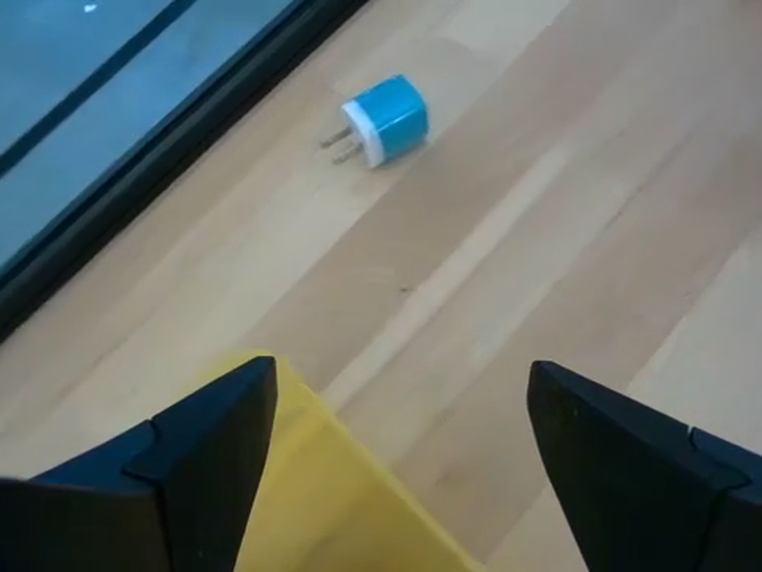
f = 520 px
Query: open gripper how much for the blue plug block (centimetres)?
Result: around 3.7 cm
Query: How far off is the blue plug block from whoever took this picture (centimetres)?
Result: around 24.3 cm
